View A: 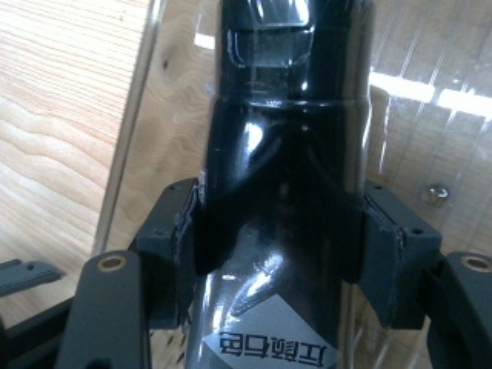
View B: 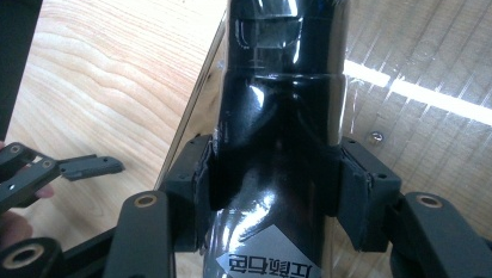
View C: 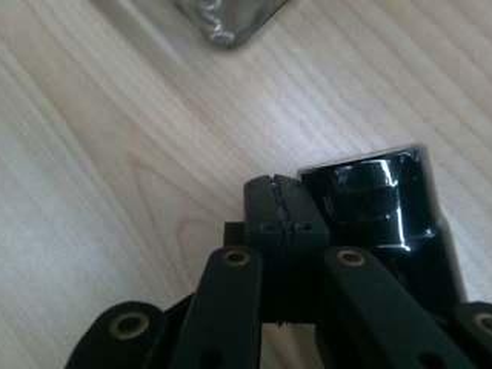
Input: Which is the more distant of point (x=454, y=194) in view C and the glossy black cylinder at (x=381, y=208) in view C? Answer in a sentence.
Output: Measured from the camera, the farther of point (x=454, y=194) in view C and the glossy black cylinder at (x=381, y=208) in view C is point (x=454, y=194) in view C.
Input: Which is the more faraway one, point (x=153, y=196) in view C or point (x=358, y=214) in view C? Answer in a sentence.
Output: Seen from the camera, of point (x=153, y=196) in view C and point (x=358, y=214) in view C the further one is point (x=153, y=196) in view C.
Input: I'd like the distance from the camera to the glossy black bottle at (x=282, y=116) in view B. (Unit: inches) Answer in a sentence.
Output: Along the camera's viewing axis, the glossy black bottle at (x=282, y=116) in view B is 3 in out.
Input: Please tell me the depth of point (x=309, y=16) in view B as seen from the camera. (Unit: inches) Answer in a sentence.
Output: From where the picture was taken, point (x=309, y=16) in view B is about 3 in away.
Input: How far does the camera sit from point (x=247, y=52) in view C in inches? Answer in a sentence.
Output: Looking through the camera, point (x=247, y=52) in view C is about 5 in away.
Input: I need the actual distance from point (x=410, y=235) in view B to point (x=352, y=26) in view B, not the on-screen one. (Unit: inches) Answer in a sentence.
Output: As the crow flies, point (x=410, y=235) in view B to point (x=352, y=26) in view B is 5 in.
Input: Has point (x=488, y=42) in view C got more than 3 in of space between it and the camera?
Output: yes
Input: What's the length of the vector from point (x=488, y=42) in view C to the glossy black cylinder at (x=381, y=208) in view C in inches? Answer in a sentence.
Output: The segment joining point (x=488, y=42) in view C and the glossy black cylinder at (x=381, y=208) in view C has a length of 4 in.
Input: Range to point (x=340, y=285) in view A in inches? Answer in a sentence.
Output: The distance between the lens and point (x=340, y=285) in view A is 3 in.
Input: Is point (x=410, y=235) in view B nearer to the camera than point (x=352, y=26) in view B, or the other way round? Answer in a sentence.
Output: For point (x=352, y=26) in view B versus point (x=410, y=235) in view B, closer to the camera is point (x=410, y=235) in view B.
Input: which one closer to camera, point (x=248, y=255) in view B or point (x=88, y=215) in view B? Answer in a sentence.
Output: Between point (x=88, y=215) in view B and point (x=248, y=255) in view B, the nearer to the camera turns out to be point (x=248, y=255) in view B.
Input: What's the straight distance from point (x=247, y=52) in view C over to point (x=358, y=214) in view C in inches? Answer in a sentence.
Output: Going straight from point (x=247, y=52) in view C to point (x=358, y=214) in view C covers 3 in.
